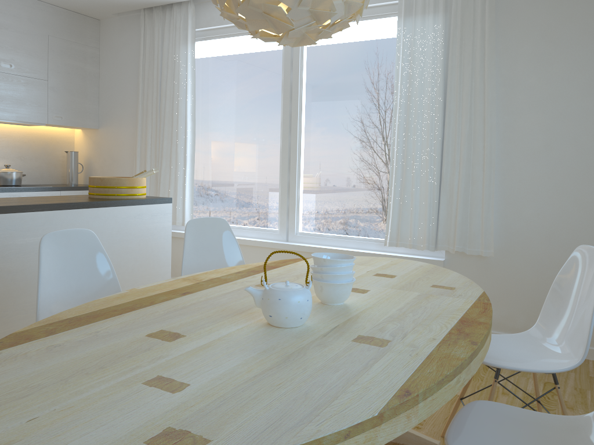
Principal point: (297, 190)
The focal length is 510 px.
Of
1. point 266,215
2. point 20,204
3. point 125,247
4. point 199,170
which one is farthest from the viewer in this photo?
point 199,170

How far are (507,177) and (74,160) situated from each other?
4.23 metres

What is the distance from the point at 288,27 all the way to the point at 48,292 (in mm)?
1351

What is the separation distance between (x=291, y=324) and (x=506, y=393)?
1890 mm

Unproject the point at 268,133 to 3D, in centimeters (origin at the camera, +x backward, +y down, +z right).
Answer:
(-456, -50, -25)

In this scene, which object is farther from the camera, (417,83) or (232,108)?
(232,108)

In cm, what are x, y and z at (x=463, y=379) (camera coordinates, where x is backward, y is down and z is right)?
(-123, 45, 40)

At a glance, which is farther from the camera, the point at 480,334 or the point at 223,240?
the point at 223,240

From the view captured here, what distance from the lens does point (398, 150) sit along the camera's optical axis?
3805 mm

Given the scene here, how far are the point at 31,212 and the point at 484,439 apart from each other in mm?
2390

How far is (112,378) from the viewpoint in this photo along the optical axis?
107cm

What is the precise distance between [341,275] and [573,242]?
92.6 inches

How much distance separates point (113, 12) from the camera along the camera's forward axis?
5156 millimetres

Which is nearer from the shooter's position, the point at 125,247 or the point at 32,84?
the point at 125,247

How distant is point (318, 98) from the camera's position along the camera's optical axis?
431 cm

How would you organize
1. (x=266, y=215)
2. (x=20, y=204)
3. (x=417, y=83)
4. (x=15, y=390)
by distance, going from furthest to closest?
(x=266, y=215) → (x=417, y=83) → (x=20, y=204) → (x=15, y=390)

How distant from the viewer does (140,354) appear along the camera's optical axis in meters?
1.20

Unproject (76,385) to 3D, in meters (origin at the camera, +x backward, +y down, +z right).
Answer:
(-1.03, 0.39, -0.44)

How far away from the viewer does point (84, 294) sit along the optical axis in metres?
2.13

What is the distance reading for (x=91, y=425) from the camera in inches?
34.3

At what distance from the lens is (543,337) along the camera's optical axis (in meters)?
2.16

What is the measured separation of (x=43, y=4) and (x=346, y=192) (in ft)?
11.1

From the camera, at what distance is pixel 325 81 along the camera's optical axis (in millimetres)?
4273
